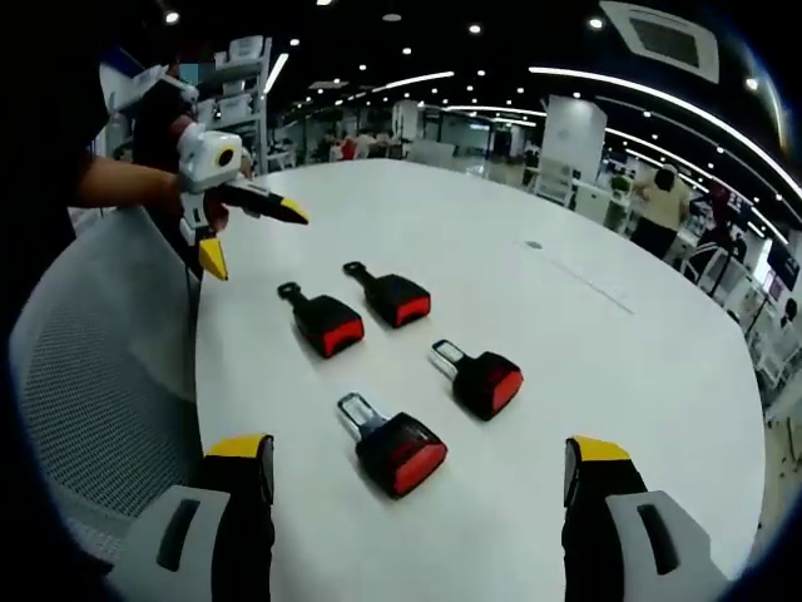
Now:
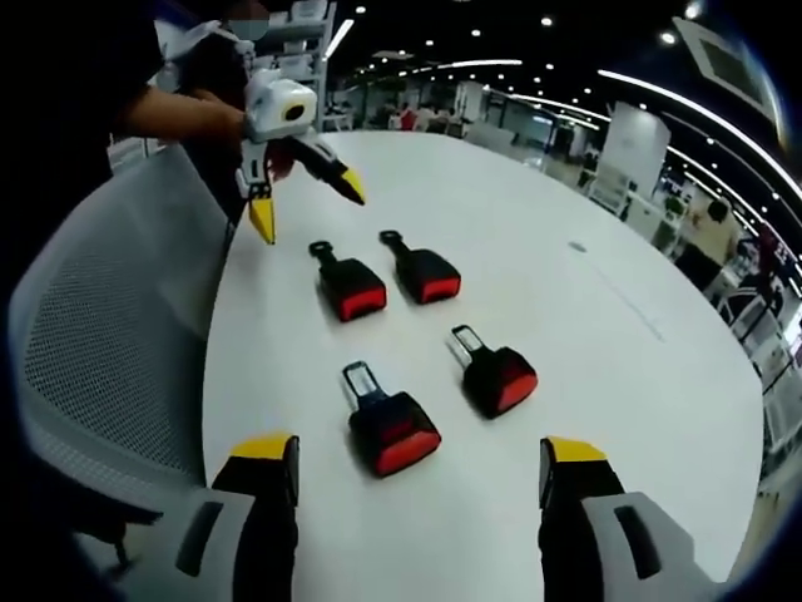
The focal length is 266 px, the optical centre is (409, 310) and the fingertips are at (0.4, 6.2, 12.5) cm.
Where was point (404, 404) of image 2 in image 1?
[404, 424]
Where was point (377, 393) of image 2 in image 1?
[376, 419]
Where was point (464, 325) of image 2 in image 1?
[443, 340]
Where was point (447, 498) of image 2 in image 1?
[465, 502]
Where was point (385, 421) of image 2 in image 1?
[390, 443]
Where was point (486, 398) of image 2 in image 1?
[478, 403]
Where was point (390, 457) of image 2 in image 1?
[403, 476]
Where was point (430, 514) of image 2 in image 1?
[453, 521]
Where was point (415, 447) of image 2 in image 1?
[425, 461]
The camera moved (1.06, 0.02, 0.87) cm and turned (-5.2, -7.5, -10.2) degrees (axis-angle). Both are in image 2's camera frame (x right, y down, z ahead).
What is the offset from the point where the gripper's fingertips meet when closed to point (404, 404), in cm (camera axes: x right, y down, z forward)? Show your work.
In image 1: (404, 424)
Lens distortion: small
Without the rotation = (404, 424) rotated by (5.2, 7.5, 10.2) degrees = (421, 397)
Parallax in x = 421 - 404 = 17 px
Pixels from centre = 421 - 409 = 12 px
Depth = (focal length · move right - pixels from centre · move ahead) / parallax = (266 · 1.06 - 12 · 0.87) / 17 = (281.96 - 10.44) / 17 = 271.52 / 17 = 16.0 cm
Right of the camera ≈ -0.3 cm
Down from the camera ≈ 5.9 cm
Offset = (right, down, depth) - fingertips = (-0.3, 5.9, 16.0) - (0.4, 6.2, 12.5) = (-0.7, -0.3, 3.5) cm
If I closed now, would that point be between the fingertips? no
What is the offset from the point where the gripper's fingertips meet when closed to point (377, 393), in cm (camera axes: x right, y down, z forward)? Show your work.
In image 1: (376, 419)
Lens distortion: too large to triangulate
Depth ≈ 19.4 cm
Right of the camera ≈ -2.4 cm
Down from the camera ≈ 6.3 cm
Offset = (right, down, depth) - fingertips = (-2.4, 6.3, 19.4) - (0.4, 6.2, 12.5) = (-2.8, 0.1, 6.9) cm
If I closed now, would that point be between the fingertips? no
